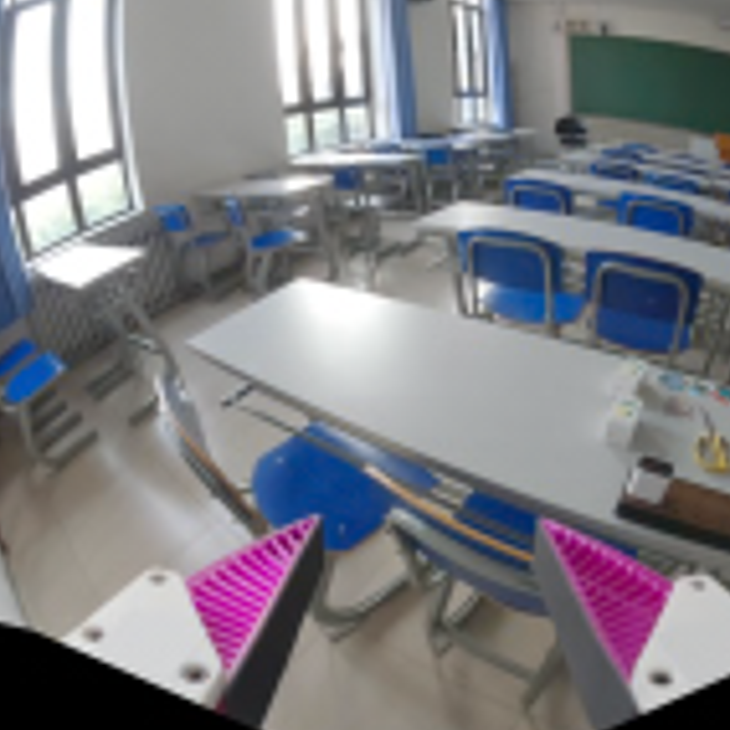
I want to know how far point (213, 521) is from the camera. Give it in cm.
157

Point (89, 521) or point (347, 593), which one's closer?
point (347, 593)

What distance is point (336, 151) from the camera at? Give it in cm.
395

